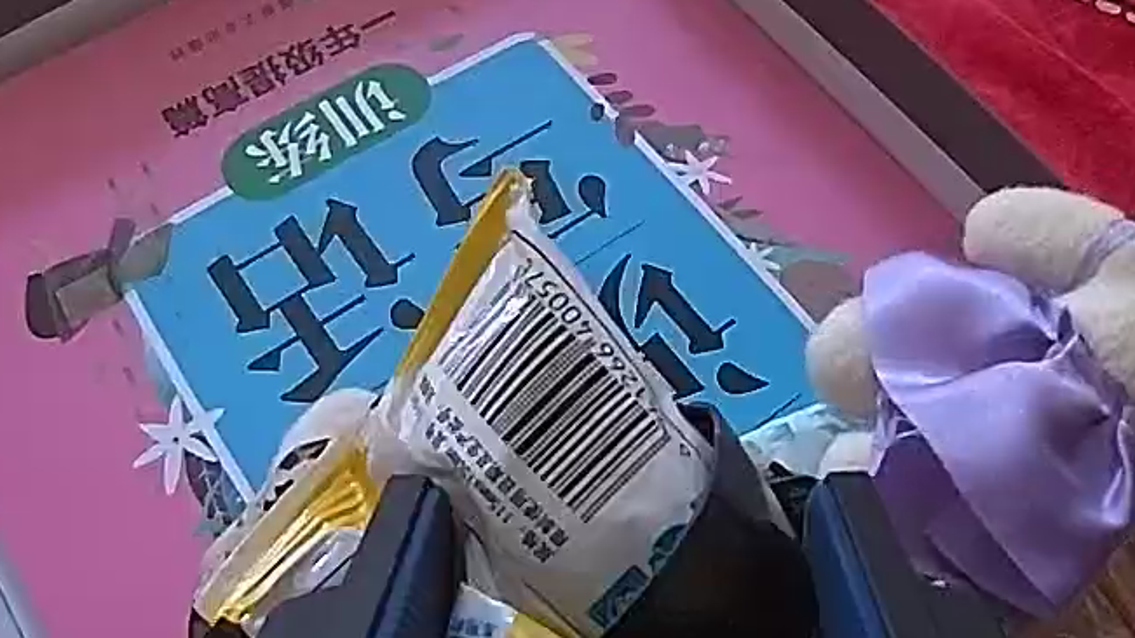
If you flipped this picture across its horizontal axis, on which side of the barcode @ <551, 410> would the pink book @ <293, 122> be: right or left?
Left

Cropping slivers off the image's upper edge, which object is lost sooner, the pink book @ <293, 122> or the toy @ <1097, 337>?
The pink book

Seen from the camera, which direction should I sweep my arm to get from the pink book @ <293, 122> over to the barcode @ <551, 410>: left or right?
Right

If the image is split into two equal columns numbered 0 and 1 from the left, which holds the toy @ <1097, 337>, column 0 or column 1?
Column 1

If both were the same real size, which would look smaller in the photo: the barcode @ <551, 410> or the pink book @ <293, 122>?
The pink book

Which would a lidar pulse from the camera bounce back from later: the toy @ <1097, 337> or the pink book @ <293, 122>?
The pink book

